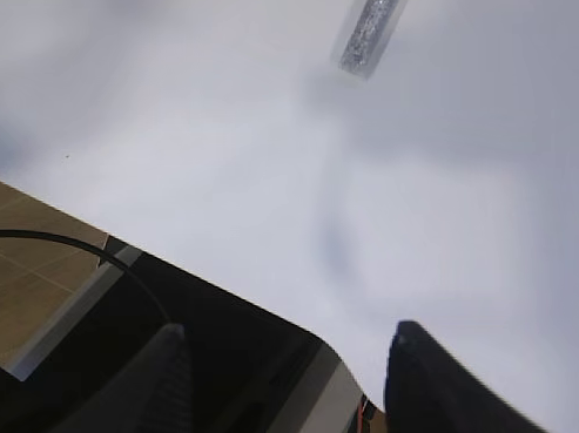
depth margin the surface at 288,413 over the surface at 227,78: 414 mm
camera-to-surface at 506,41 distance: 298 mm
measured distance the surface at 506,41 to the surface at 503,322: 147 mm
the surface at 503,322 depth value: 311 mm
the surface at 173,340 camera range: 107 mm
distance between the surface at 227,78 and the surface at 173,340: 250 mm
